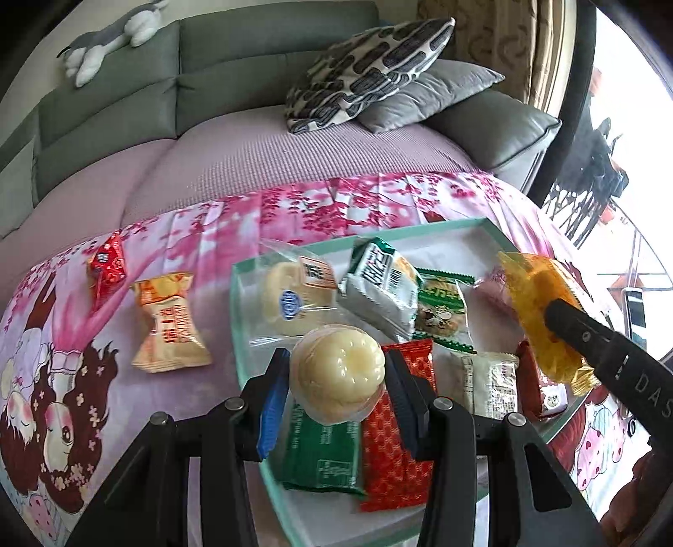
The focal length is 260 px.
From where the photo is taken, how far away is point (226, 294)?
0.223m

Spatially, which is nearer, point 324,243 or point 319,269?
point 319,269

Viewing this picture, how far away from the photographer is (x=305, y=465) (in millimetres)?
121

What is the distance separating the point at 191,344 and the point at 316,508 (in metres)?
0.145

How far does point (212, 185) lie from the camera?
13.80 inches

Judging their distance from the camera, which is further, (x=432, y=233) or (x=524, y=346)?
(x=432, y=233)

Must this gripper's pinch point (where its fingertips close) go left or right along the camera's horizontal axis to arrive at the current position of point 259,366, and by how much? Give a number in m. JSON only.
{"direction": "left", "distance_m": 0.057}

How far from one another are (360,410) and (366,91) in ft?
1.721

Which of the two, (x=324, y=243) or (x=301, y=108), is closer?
(x=324, y=243)

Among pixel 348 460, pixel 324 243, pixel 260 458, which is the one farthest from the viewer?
pixel 324 243

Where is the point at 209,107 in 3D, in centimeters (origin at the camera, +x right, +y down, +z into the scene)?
(-41.7, -60.3, 62.4)

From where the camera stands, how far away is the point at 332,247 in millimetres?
232

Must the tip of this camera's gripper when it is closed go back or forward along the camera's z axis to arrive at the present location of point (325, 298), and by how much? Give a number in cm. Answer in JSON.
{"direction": "forward", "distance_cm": 3.3}

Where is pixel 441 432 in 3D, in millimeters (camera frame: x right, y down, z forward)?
(33, 44, 66)

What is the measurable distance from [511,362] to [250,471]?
0.209m

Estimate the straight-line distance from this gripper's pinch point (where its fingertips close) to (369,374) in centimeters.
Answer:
4.3

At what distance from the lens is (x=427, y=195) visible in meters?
0.342

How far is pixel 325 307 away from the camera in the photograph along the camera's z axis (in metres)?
0.159

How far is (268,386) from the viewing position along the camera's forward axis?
8.5 cm

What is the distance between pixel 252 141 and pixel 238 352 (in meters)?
0.423

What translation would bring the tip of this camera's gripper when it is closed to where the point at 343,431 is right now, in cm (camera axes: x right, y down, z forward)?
(0.5, 4.7, 0.3)

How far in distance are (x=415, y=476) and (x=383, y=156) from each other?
44.8 cm

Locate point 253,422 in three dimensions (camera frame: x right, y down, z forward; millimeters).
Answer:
(-25, 41, 69)

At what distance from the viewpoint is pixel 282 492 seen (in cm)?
11.8

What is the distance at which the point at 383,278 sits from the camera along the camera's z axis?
0.161 metres

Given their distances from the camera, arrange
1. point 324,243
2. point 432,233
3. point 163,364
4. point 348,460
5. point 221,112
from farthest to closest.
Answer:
point 221,112
point 432,233
point 324,243
point 163,364
point 348,460

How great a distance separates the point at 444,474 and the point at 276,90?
37.00 inches
